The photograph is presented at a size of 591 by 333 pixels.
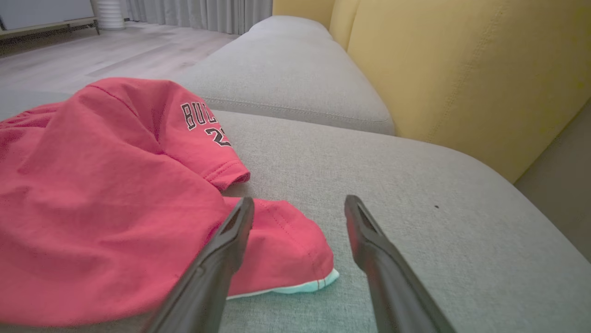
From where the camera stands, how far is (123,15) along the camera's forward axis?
279.6cm

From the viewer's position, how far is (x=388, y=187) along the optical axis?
0.24 metres

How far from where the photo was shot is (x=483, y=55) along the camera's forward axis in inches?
15.14

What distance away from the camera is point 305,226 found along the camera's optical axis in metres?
0.16

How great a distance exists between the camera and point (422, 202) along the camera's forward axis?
0.23 meters

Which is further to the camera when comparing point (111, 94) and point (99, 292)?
point (111, 94)

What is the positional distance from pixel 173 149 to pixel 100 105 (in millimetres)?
53

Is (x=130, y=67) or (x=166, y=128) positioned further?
(x=130, y=67)

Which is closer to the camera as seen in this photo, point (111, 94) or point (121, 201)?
point (121, 201)

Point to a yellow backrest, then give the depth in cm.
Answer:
(461,69), 41.4 cm

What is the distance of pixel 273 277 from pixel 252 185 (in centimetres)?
9.3

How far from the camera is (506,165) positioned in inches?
19.89

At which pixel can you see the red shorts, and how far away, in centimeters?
[92, 185], 12.8 centimeters

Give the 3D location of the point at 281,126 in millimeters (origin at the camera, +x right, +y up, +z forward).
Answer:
(-20, 86, 331)

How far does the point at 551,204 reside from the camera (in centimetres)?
46.9

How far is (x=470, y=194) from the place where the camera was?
0.859 ft

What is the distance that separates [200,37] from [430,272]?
3.32 meters

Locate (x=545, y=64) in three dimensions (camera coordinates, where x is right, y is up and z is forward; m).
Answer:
(0.439, 0.212, 0.371)

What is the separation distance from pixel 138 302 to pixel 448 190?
29.7cm
